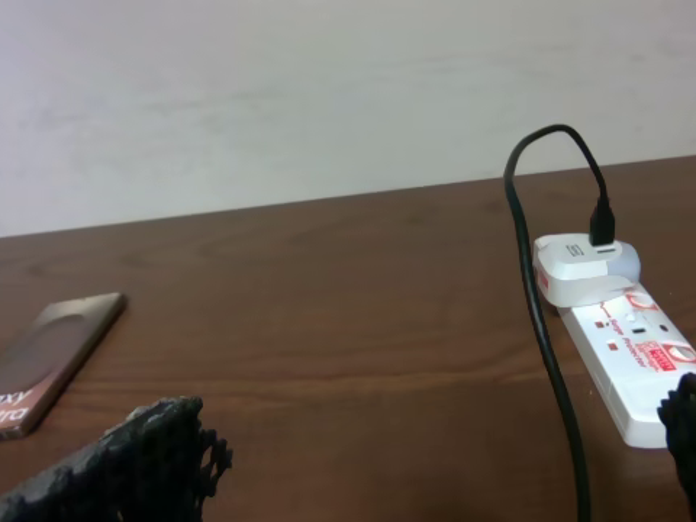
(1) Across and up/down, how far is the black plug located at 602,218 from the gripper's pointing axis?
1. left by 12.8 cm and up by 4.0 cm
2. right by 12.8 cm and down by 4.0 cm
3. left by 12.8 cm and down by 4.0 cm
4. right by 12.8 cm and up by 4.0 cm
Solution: 2.
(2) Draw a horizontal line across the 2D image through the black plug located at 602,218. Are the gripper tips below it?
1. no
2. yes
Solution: 2.
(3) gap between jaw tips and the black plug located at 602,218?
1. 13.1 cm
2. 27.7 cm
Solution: 2.
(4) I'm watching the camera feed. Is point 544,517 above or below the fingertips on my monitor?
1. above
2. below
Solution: 2.
